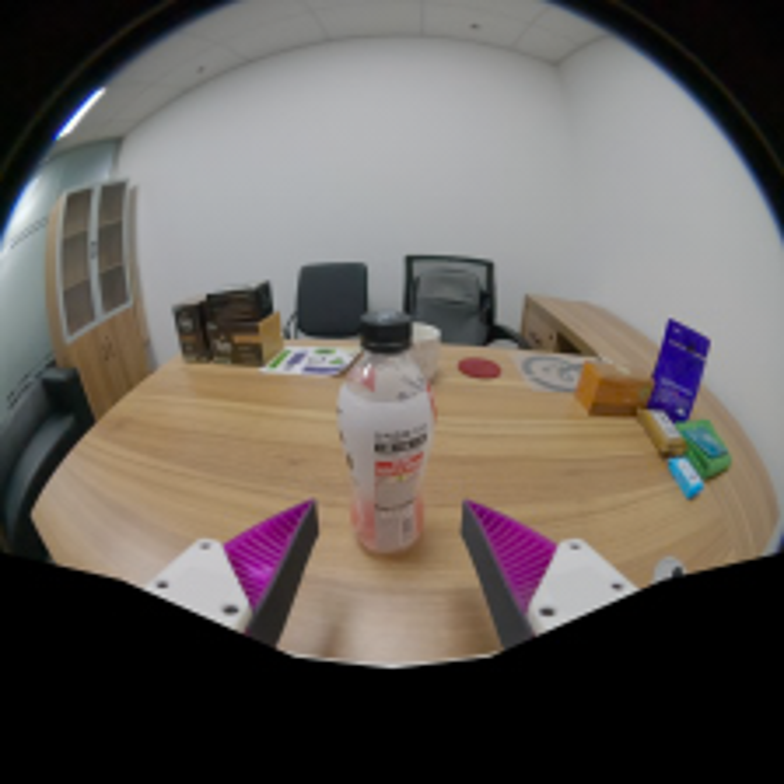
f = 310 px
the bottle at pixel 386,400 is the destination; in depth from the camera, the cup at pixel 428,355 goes closer
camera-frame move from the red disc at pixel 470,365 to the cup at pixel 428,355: 3.8 inches left, 0.3 inches up and 3.8 inches back
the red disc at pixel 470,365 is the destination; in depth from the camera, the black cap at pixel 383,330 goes farther
